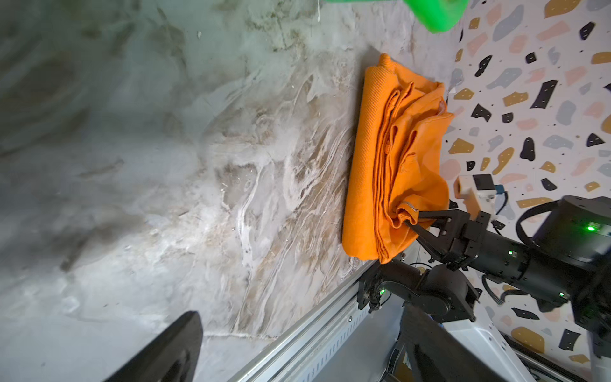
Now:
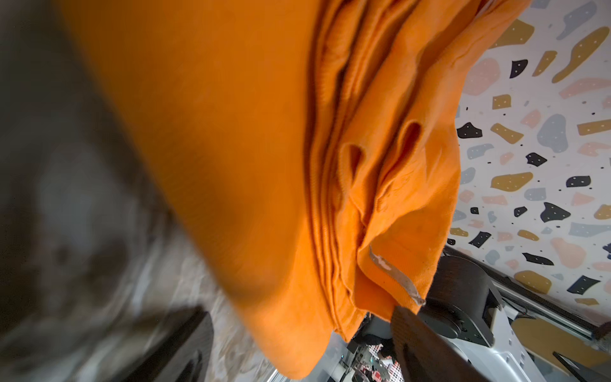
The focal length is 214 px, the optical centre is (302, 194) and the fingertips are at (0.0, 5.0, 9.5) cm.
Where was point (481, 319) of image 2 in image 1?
[464, 299]
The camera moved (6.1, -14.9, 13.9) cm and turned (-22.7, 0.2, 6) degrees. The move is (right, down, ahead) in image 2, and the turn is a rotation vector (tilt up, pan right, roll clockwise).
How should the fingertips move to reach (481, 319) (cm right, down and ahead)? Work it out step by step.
Match in image 1: (464, 299)
Lens distortion: small
Without the rotation = (464, 299) rotated by (22.7, -0.2, -6) degrees = (454, 192)
Shift in y = 192 - 319 = -127 px
Pixels from centre = 192 - 194 = -2 px
Depth = (focal length * move down - pixels from centre * move ahead) / shift = (214 * (-14.9) - (-2) * 13.9) / (-127) = (-3188.6 - (-27.8)) / (-127) = -3160.8 / (-127) = 24.9 cm
Right of the camera ~ 20.9 cm
Down from the camera ~ 13.6 cm
From the fingertips = (right, down, depth) - fingertips = (20.9, 13.6, 24.9) - (0.0, 5.0, 9.5) = (20.9, 8.6, 15.4) cm
Would the fingertips close on that exact spot? no
